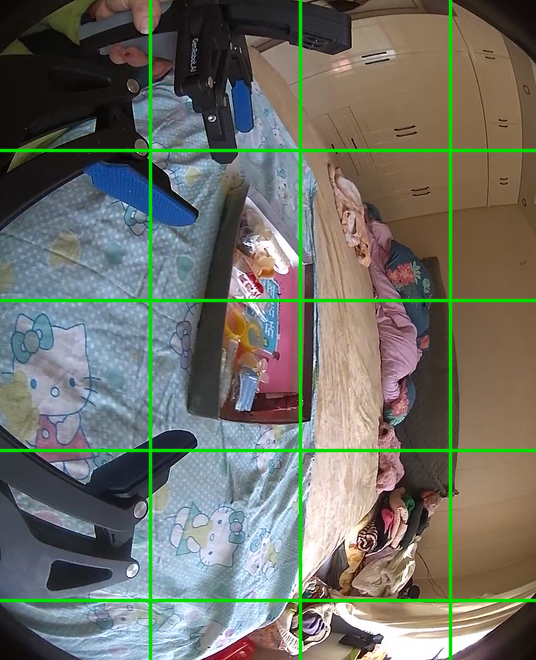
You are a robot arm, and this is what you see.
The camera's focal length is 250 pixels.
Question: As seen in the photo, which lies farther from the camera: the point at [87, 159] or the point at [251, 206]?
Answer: Depth comparison of the point at [87, 159] and the point at [251, 206]: the farther is the point at [251, 206].

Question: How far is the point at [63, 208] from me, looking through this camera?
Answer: The depth of the point at [63, 208] is 14.5 cm.

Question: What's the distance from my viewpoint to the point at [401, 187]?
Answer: Seen from the camera, the point at [401, 187] lies at a depth of 213.5 cm.

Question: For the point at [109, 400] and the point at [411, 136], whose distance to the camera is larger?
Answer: Of the point at [109, 400] and the point at [411, 136], the camera is farther from the point at [411, 136].

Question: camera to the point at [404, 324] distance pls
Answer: From the lens, the point at [404, 324] is about 140.5 cm away.

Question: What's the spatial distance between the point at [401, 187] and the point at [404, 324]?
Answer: The actual distance between the point at [401, 187] and the point at [404, 324] is close to 176.3 cm.

